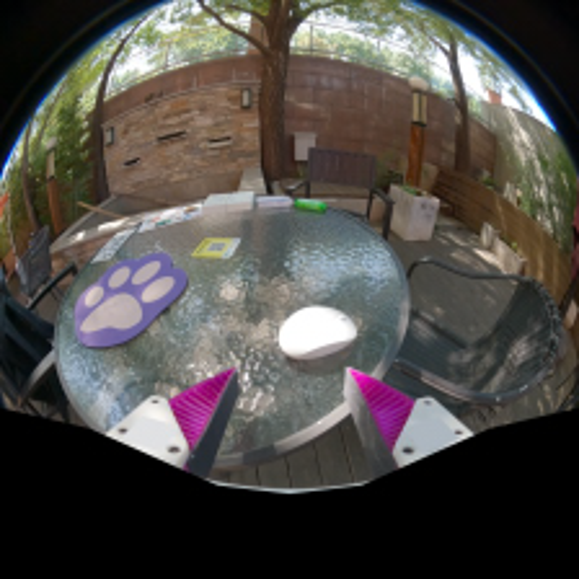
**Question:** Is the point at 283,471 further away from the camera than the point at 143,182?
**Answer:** No.

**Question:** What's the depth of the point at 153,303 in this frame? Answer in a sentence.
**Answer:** The depth of the point at 153,303 is 31.9 cm.

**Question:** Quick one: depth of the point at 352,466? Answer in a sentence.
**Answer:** From where the picture was taken, the point at 352,466 is about 66.8 cm away.

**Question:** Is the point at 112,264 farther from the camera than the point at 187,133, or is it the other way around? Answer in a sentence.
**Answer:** Checking the point at 112,264 against the point at 187,133, the farther from the camera turns out to be the point at 187,133.

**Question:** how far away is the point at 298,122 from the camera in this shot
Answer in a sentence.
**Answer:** The distance between the camera and the point at 298,122 comes out to 267.8 cm.

